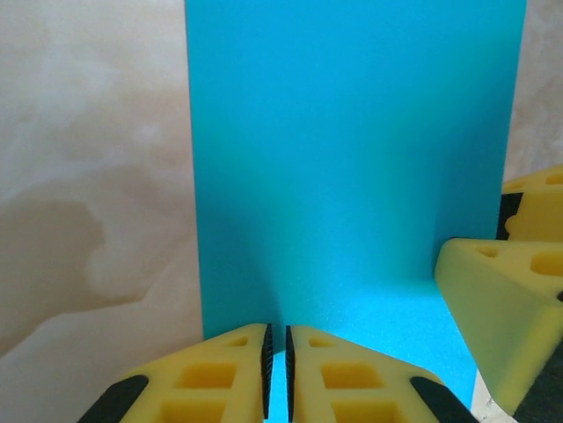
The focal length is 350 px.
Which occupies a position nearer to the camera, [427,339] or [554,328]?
[554,328]

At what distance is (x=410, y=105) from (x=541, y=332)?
6.1cm

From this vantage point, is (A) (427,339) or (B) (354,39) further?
(A) (427,339)

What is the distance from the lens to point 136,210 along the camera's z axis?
2.81 inches

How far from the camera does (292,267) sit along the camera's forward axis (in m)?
0.091

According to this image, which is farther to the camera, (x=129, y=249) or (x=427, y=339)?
(x=427, y=339)

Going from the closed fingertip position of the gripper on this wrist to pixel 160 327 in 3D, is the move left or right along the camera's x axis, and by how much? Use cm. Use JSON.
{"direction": "left", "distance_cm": 2.7}

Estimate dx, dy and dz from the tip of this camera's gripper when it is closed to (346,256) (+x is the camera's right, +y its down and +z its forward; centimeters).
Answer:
(1.9, -2.3, 0.3)

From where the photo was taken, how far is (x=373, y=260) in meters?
0.101

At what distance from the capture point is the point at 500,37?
10.2 centimetres

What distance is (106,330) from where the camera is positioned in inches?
2.90

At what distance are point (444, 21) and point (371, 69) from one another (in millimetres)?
27

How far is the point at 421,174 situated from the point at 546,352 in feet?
0.170

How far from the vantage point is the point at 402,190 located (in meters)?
0.099

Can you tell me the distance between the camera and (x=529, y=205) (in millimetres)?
112

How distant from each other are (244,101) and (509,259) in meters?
0.073

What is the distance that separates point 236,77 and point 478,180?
0.083 meters

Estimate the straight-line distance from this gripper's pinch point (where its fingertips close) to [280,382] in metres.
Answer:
0.015

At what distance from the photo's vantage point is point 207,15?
6.9 centimetres

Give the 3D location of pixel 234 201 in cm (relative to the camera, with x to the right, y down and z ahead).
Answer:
(-1.0, -0.3, 8.0)

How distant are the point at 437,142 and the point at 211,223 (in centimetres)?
6.9

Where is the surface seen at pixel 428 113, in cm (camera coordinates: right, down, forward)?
(4.3, -2.9, 9.7)

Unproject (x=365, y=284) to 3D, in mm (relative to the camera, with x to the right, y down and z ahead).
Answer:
(26, 20, 101)

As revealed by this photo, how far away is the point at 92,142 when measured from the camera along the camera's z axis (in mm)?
65

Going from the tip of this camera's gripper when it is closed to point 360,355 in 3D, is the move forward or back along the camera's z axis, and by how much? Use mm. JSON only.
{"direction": "back", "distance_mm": 21}
